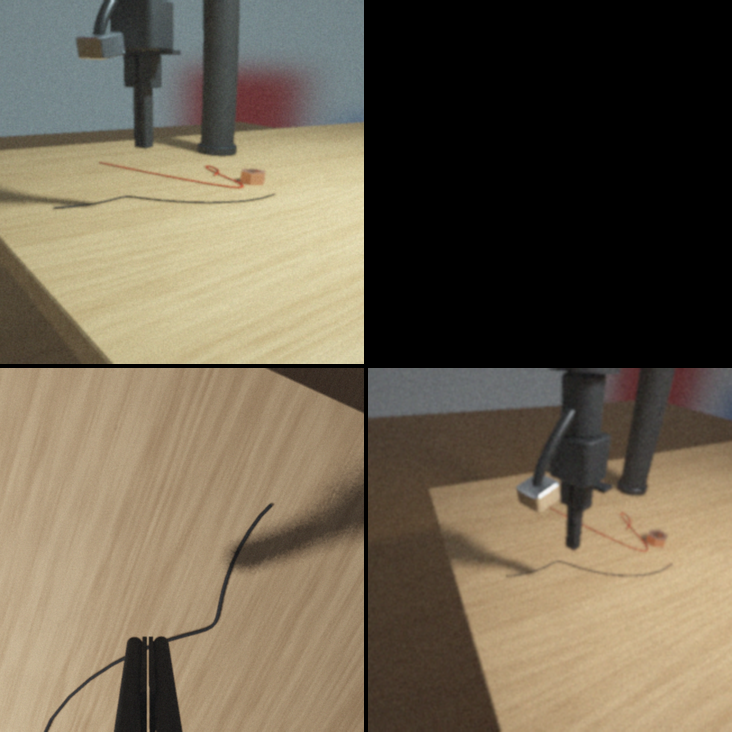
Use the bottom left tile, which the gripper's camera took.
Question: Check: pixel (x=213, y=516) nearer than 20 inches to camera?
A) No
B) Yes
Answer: B

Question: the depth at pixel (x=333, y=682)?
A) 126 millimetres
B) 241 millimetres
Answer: B

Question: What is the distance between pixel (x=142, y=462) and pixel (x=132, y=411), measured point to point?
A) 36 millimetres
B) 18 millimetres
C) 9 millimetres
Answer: A

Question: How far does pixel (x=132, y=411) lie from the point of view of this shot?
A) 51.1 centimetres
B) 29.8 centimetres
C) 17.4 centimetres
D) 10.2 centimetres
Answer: C

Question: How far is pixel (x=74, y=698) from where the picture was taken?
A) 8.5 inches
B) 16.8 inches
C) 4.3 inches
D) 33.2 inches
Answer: A

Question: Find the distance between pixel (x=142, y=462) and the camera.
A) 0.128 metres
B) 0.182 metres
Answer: B

